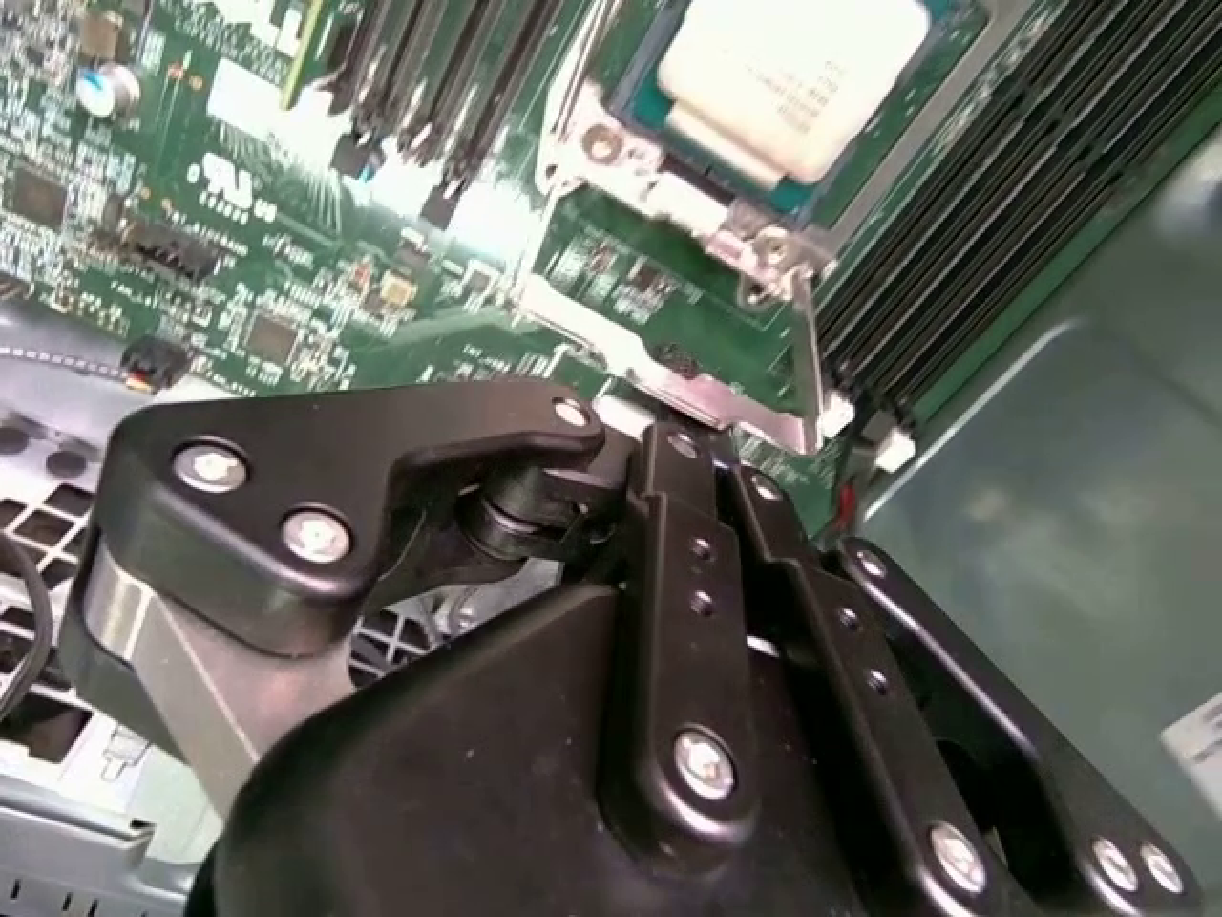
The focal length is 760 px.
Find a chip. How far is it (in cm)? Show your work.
Pixel: (273, 339)
Opposite edges: (249, 332), (292, 347)
Apparent size = sqrt((292 - 249)^2 + (347 - 332)^2) = 46 px
Physical size: about 1.1 cm
Depth = focal length * physical size / apparent size = 760 * 1.1 / 46 = 18.2 cm
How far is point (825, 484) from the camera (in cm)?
21.9
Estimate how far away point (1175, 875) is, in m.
0.085
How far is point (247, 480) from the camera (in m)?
0.074
